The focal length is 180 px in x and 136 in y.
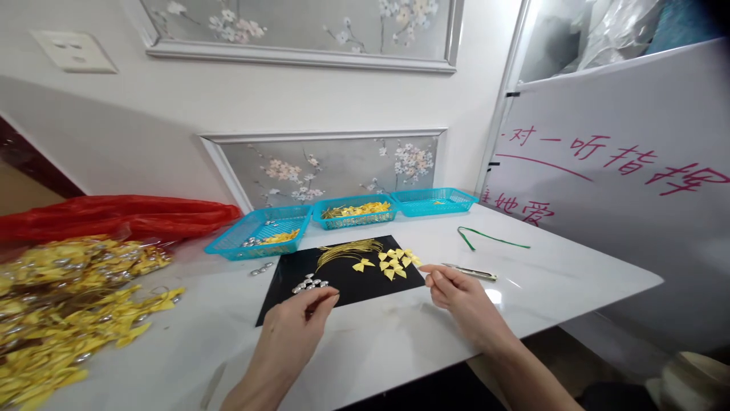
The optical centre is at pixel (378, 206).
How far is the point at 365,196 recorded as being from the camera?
73.8 cm

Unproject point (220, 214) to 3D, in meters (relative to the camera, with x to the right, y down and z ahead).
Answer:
(-0.471, 0.032, 0.542)

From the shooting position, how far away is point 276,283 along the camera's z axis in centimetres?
36.7

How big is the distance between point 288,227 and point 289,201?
14.2 centimetres

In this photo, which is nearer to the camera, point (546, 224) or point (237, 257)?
point (237, 257)

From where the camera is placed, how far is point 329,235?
536 millimetres

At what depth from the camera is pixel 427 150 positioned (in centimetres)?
70.1

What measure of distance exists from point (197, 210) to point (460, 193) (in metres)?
0.864

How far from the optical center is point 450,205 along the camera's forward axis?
71.2 cm

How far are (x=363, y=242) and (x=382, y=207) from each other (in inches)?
8.50

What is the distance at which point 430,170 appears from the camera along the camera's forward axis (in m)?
0.756

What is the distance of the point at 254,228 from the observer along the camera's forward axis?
0.602 metres

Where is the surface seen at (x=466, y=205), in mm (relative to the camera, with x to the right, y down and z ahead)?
(343, -5, 702)

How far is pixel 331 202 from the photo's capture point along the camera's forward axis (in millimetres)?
708

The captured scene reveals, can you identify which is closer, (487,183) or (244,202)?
(244,202)

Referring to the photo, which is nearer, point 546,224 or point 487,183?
point 546,224

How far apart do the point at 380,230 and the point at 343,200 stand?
25.6cm

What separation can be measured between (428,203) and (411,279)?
43.8 centimetres

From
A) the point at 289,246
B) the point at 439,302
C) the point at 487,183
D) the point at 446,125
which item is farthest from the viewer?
the point at 487,183

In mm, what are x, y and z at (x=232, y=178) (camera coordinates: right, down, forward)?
(-461, -115, 575)

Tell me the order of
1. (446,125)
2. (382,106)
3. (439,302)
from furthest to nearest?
(446,125) > (382,106) > (439,302)

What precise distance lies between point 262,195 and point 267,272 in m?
0.376

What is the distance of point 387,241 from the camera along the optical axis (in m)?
0.492
